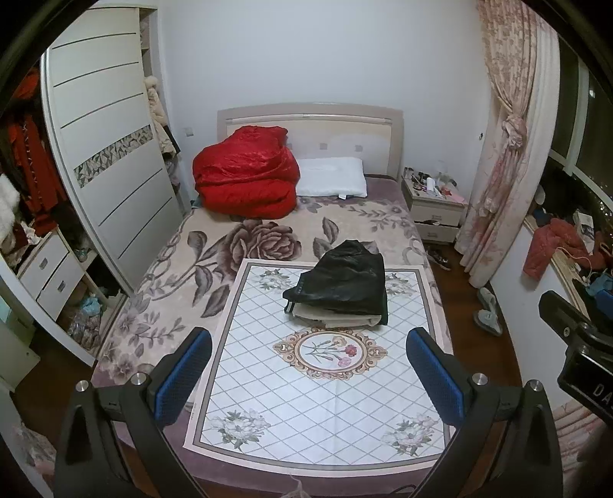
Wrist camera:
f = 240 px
What's the z-distance of the black leather garment located at 343,280 from the camera in metres? Answer in JSON.
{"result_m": 0.79}
Of the two, the red quilt located at 245,176 and the spot at 312,118, which is closest to the camera? Answer in JSON.
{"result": "red quilt located at 245,176"}
Which of the white floral mat located at 318,379 and the spot at 200,281 is at the greater distance from the camera? Answer in JSON.
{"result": "spot at 200,281"}
Which has the lower depth value, the spot at 181,271 or the spot at 155,226? Answer in JSON.
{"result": "spot at 181,271"}
Tell me the distance from the camera to the white pillow located at 331,182. [metres] Answer in JSON.
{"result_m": 1.52}
What's the distance to the spot at 207,81 from the camera position in metres? Answer in JSON.
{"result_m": 1.37}
